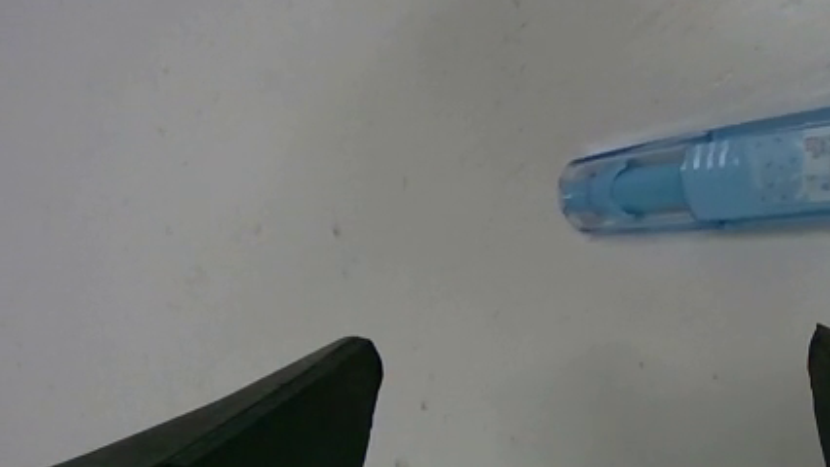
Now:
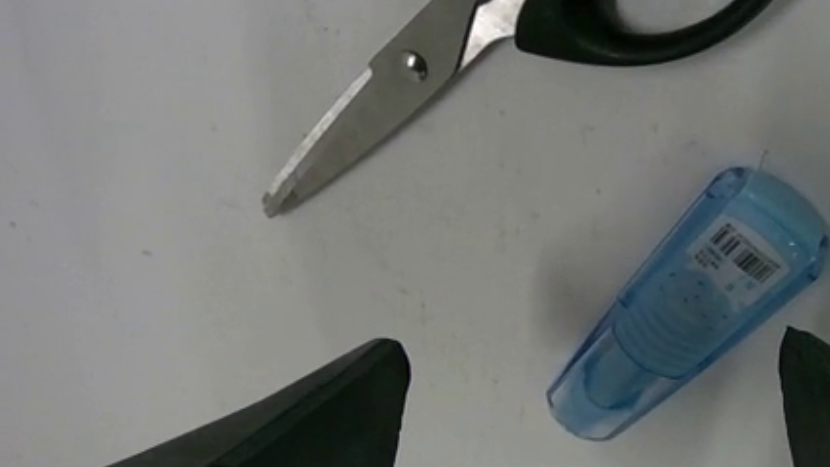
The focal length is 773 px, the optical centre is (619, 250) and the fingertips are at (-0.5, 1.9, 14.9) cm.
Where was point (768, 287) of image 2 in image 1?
out of view
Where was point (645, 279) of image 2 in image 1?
[746, 130]
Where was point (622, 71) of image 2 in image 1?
out of view
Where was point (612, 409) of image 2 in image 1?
[625, 212]
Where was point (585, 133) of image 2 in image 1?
[790, 2]
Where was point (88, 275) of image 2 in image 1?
out of view
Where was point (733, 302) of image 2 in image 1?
[801, 190]
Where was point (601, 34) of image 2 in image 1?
out of view
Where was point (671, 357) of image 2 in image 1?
[716, 202]
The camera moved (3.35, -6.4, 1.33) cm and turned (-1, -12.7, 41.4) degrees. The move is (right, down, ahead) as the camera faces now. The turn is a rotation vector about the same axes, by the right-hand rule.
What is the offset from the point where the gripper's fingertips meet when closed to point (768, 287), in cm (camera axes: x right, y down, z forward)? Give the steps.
Match in image 1: out of view, so can't triangulate
Estimated depth ≈ 14.7 cm
Right of the camera = (x - centre x) * depth / focal length = (768 - 619) * 14.7 / 773 = 2.8 cm
Down from the camera = (y - centre y) * depth / focal length = (287 - 250) * 14.7 / 773 = 0.7 cm
From the fingertips = (right, down, depth) - fingertips = (2.8, 0.7, 14.7) - (-0.5, 1.9, 14.9) = (3.3, -1.2, -0.2) cm
Between the fingers? maybe
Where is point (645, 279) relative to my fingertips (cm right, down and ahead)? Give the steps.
Match in image 1: (746, 130)
Lens distortion: small
With the camera's turn undone = (746, 130) rotated by (1, 12.7, -41.4) degrees = (792, -7)
Disparity in y = -7 - 279 = -286 px
Pixels from centre = -7 - 250 = -257 px
Depth = (focal length * move down - pixels from centre * move ahead) / disparity = (773 * (-6.4) - (-257) * 1.33) / (-286) = (-4947.2 - (-341.81)) / (-286) = -4605.39 / (-286) = 16.1 cm
Right of the camera = (x - centre x) * depth / focal length = (645 - 619) * 16.1 / 773 = 0.5 cm
Down from the camera = (y - centre y) * depth / focal length = (279 - 250) * 16.1 / 773 = 0.6 cm
From the fingertips = (right, down, depth) - fingertips = (0.5, 0.6, 16.1) - (-0.5, 1.9, 14.9) = (1.0, -1.3, 1.2) cm
Between the fingers? no
